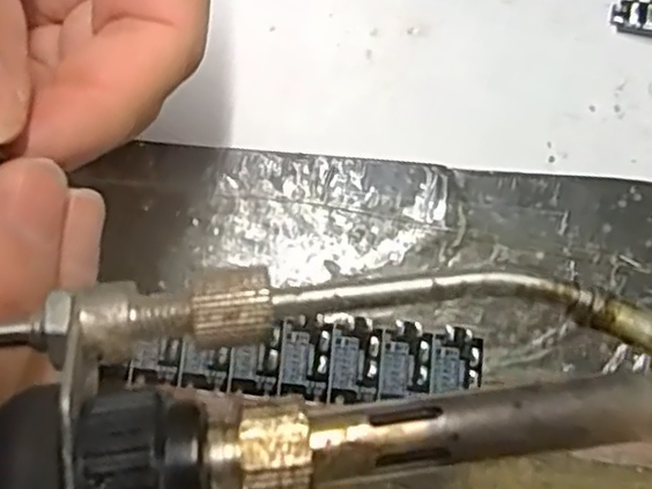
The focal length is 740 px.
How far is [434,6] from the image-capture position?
23.6 centimetres

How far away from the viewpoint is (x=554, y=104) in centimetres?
23.5

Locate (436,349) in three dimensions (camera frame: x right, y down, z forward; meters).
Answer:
(0.024, 0.022, 0.166)

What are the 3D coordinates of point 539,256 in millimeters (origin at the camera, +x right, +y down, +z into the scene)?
(60, 2, 215)

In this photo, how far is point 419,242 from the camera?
0.21 m

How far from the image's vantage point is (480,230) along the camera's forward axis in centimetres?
21.4

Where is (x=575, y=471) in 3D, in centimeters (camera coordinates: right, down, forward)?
(6.6, 6.0, 21.1)

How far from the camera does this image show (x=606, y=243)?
0.22m

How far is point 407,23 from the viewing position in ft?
0.77

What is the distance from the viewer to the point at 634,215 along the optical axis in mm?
216

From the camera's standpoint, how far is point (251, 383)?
0.17m

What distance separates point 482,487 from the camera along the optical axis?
20.8 cm
